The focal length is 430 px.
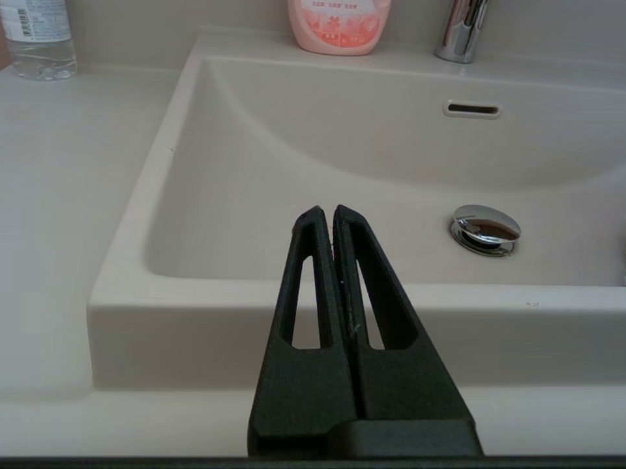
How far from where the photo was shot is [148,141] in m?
0.38

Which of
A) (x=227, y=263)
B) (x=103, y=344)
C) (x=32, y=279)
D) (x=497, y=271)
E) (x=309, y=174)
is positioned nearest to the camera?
(x=103, y=344)

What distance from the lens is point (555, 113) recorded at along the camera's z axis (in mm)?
501

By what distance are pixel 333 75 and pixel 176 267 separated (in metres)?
0.31

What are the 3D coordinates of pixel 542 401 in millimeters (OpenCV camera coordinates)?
(109, 80, 206)

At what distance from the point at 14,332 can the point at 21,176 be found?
0.16m

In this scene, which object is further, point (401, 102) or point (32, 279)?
point (401, 102)

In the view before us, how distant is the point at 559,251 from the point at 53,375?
1.471 ft

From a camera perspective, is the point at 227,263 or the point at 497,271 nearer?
the point at 227,263

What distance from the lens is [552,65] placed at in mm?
569

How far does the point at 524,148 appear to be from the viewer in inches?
20.13

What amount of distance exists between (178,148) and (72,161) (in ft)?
0.50

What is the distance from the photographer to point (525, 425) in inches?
7.67

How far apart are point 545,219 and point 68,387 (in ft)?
1.58

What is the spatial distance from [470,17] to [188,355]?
19.71 inches

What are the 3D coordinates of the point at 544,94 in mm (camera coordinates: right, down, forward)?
(261, -158, 493)

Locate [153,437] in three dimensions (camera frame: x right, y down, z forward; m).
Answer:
(-0.068, 0.086, 0.174)

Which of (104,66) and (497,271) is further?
(104,66)

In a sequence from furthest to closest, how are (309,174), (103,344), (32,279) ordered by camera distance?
(309,174)
(32,279)
(103,344)

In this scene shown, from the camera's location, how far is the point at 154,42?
51.7 cm

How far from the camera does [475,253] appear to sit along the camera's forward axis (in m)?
0.43

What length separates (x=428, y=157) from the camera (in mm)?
502

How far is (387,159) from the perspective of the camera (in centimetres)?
49.5
